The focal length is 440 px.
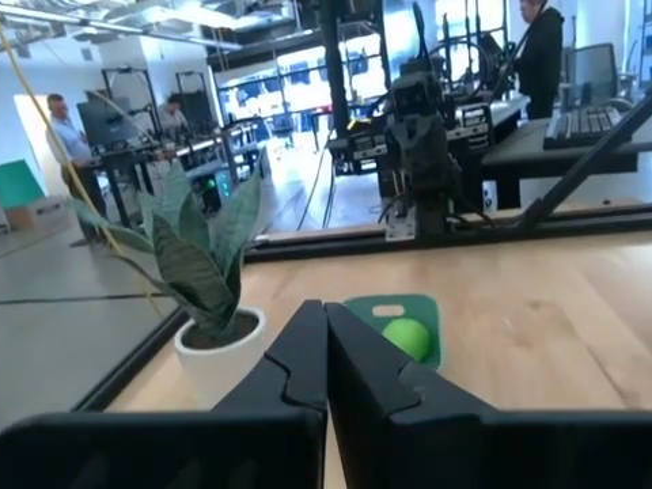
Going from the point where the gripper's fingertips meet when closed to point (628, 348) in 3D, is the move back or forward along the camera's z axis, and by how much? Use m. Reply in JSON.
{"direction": "forward", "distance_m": 0.327}

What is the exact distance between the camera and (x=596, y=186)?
896 millimetres

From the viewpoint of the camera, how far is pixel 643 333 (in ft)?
1.50

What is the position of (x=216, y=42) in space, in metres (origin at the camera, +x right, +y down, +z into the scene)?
(-1.201, -2.205, 4.720)

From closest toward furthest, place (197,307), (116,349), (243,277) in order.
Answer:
1. (197,307)
2. (243,277)
3. (116,349)

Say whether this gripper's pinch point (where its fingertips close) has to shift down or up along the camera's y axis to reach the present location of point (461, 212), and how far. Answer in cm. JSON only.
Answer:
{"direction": "up", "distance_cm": 7.5}

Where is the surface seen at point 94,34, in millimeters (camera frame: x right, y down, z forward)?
(-2548, -2310, 4614)

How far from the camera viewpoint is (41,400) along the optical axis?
75.32 inches

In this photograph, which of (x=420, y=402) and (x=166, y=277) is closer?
(x=420, y=402)

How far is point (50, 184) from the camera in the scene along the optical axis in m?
5.39

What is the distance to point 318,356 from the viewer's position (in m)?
0.08

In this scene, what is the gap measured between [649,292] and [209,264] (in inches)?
19.31

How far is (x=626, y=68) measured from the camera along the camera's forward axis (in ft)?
15.16

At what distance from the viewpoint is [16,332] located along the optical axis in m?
2.66

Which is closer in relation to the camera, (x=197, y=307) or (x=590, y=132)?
(x=197, y=307)

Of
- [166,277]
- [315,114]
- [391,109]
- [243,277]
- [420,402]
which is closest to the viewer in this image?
[420,402]

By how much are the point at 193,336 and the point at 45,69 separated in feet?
17.19

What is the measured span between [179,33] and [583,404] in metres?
5.33

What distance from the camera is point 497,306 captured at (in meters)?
0.55

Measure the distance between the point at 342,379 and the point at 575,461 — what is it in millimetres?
49

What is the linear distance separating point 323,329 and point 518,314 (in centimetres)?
48.9

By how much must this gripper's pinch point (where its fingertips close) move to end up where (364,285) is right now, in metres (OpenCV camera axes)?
(0.055, 0.042, 0.552)

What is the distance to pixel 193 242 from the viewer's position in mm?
348

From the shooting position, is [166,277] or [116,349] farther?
[116,349]

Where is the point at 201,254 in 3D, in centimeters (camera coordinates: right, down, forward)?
(-10.3, 0.8, 35.6)

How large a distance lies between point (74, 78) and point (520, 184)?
16.550 ft

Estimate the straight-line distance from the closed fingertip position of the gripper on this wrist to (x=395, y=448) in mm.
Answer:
53
